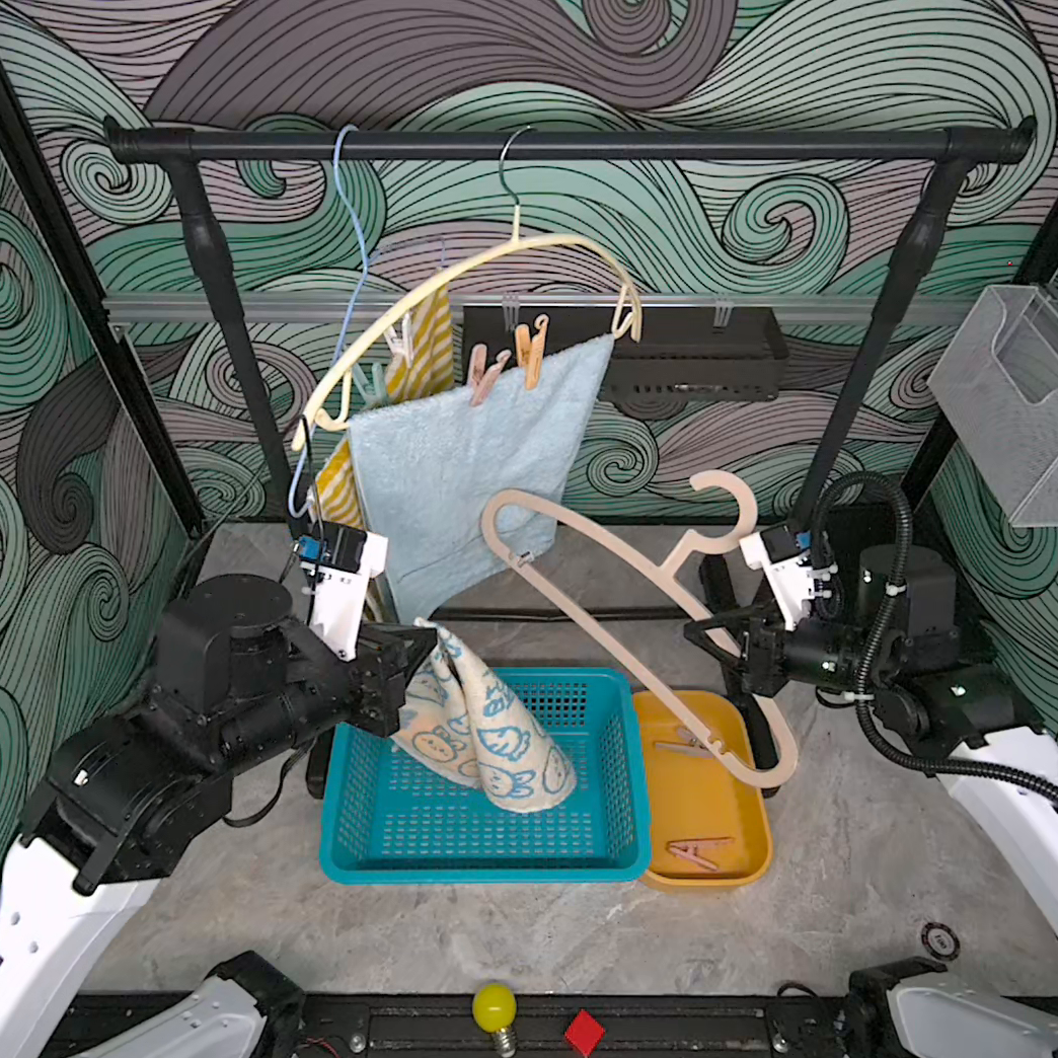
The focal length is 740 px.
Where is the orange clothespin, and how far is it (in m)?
(529, 351), 0.670 m
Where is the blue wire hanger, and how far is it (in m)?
(295, 480), 0.561 m
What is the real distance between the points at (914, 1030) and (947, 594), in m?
0.371
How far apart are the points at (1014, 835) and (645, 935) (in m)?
0.454
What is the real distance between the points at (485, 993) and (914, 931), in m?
0.483
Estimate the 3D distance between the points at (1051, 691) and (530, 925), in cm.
71.4
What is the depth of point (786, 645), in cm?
63.9
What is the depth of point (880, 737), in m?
0.551
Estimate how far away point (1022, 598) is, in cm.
98.3
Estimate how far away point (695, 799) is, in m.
0.910
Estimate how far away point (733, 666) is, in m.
0.683
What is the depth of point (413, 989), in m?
0.788
